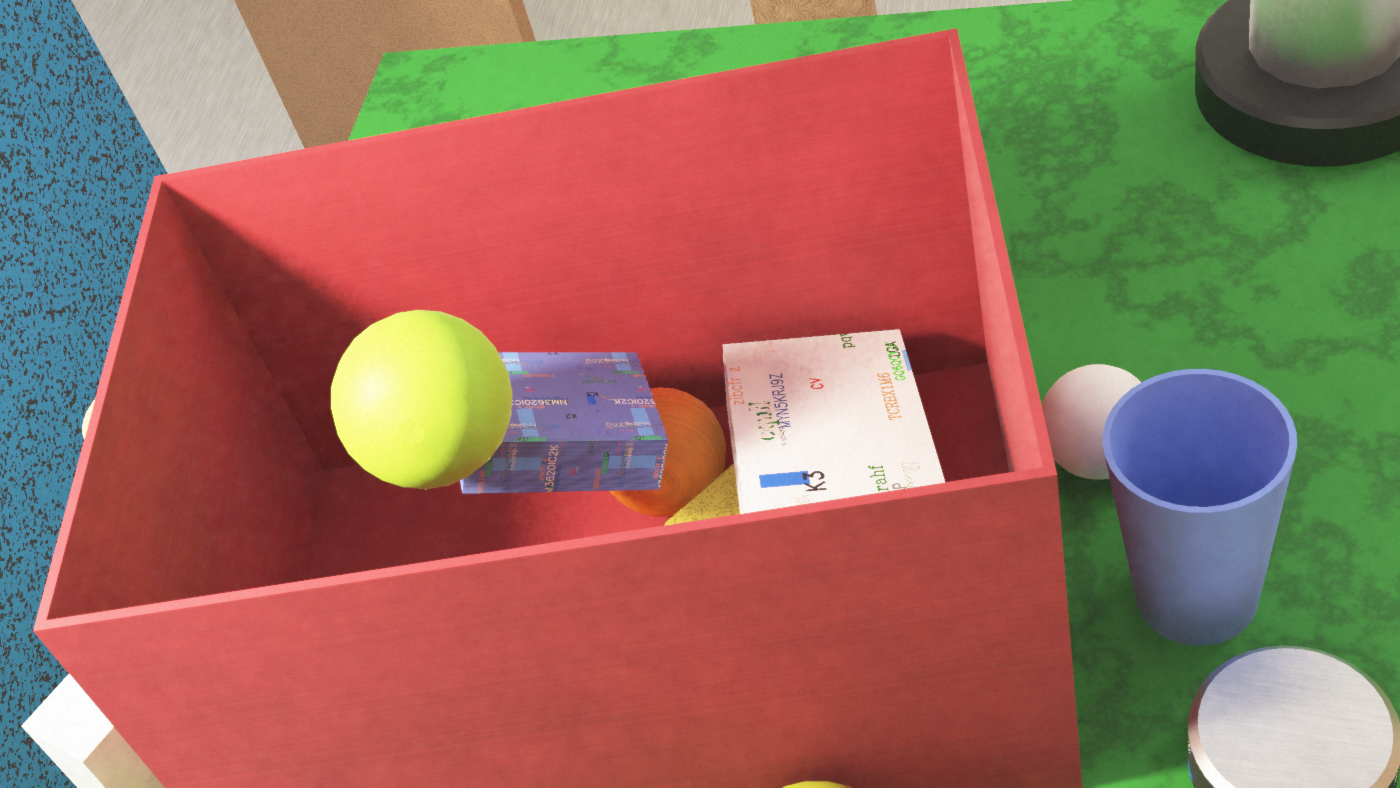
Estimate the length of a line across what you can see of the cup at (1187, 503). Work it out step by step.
Physical size ≈ 7.3 cm
Opposite edges: (1111, 484), (1277, 526)
Size in the image = √((1277 - 1111)² + (526 - 484)²) = 171 px
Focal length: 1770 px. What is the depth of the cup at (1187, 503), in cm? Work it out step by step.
Depth = focal length · physical size / size in the image = 1770 · 7.3 / 171 = 75.6 cm
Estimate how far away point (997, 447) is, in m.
0.904
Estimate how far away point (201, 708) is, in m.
0.701
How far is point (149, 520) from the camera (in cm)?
76.1
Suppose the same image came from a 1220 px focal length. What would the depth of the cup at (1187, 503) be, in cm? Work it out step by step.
Depth = focal length · physical size / size in the image = 1220 · 7.3 / 171 = 52.1 cm
